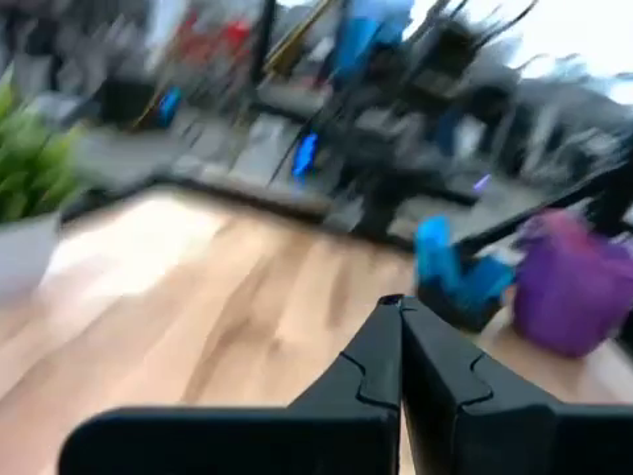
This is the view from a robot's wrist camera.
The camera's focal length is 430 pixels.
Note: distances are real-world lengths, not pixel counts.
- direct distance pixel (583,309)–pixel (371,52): 41 cm
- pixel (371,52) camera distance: 54 cm
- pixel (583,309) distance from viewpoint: 46 cm
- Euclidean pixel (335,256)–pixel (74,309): 34 cm
